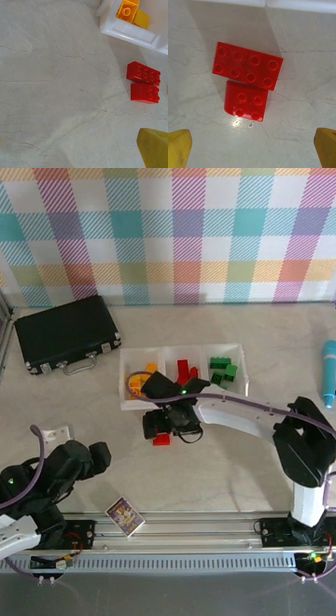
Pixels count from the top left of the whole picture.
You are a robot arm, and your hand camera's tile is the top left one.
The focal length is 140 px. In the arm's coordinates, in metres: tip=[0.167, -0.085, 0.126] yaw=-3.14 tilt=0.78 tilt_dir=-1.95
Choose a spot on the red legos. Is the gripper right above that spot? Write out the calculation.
Red legos: at (143, 72)
Spot straight below the gripper: (40, 128)
Offset right in the image ~ 0.183 m
Offset up in the image ~ 0.096 m
Image right, in the arm's axes = (cos(yaw), sin(yaw)) = (cos(-3.14), sin(-3.14)) = (-1.000, -0.002)
Image up, in the arm's axes = (-sin(yaw), cos(yaw)) = (0.002, -1.000)
Move = offset right * image right + offset up * image up = 0.183 * (-1.000, -0.002) + 0.096 * (0.002, -1.000) = (-0.183, -0.096) m
Goal = tip + move = (0.167, -0.085) + (-0.183, -0.096) = (-0.016, -0.181) m
Length of the move = sqrt((-0.183)**2 + (-0.096)**2) = 0.207 m
Lined up (within 0.02 m)? 0.207 >= 0.02, so no
